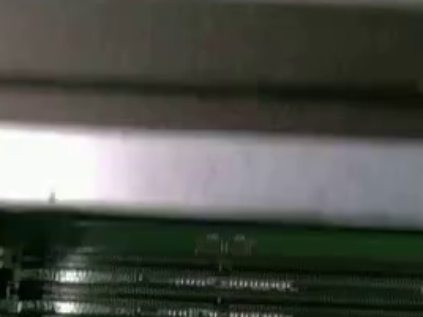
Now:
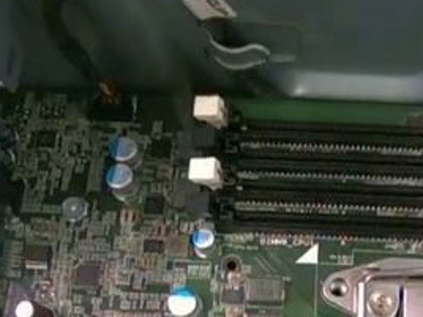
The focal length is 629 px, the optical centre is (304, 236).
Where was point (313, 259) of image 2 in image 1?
out of view
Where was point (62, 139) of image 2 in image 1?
out of view
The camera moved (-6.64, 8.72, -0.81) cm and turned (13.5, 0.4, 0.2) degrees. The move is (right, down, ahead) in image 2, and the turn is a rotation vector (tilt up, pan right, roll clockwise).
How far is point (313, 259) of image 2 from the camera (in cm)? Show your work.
Match in image 1: out of view, so can't triangulate
Depth by eye ≈ 19.0 cm
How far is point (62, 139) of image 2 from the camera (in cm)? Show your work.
Match in image 1: out of view, so can't triangulate
Depth by eye ≈ 19.9 cm
